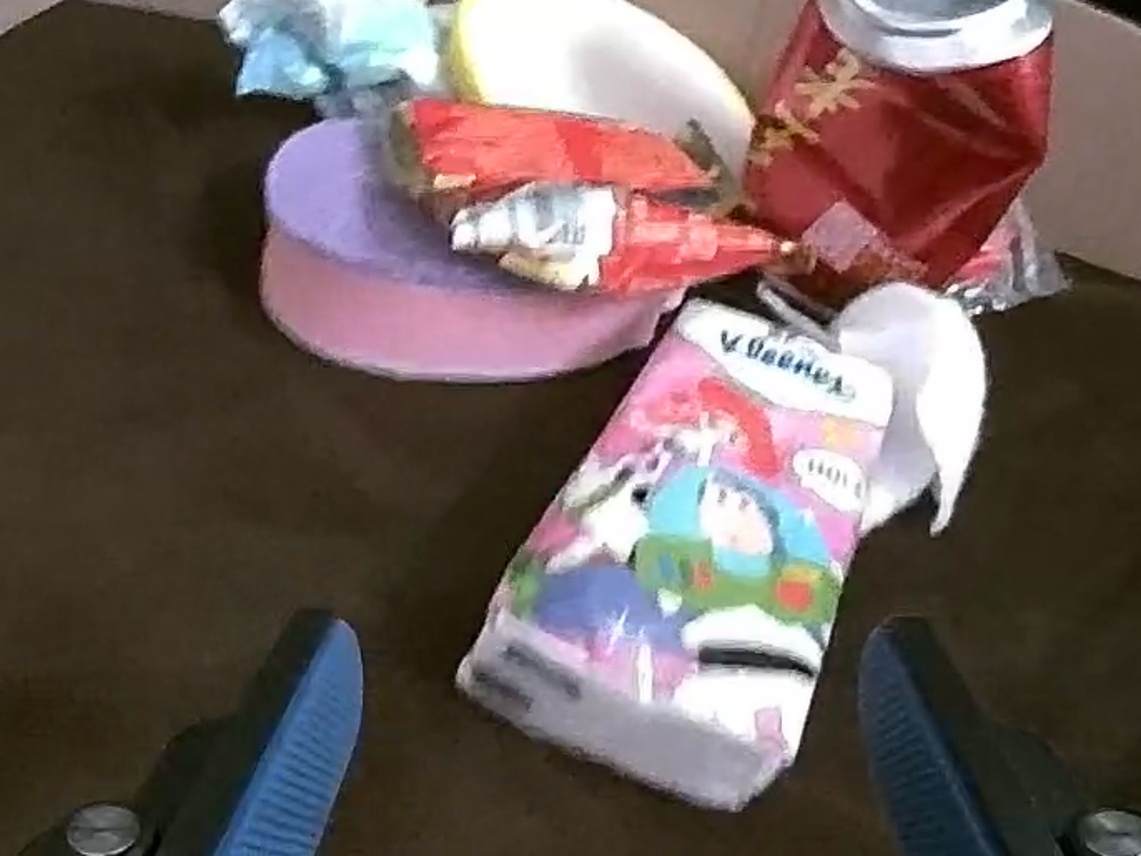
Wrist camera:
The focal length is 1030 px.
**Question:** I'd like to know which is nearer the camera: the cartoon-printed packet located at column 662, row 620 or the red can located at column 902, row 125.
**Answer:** That would be the cartoon-printed packet.

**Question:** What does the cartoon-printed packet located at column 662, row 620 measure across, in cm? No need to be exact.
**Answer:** 5 cm, roughly.

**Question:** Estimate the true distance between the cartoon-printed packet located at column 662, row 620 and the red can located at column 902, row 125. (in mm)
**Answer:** The distance is about 149 mm.

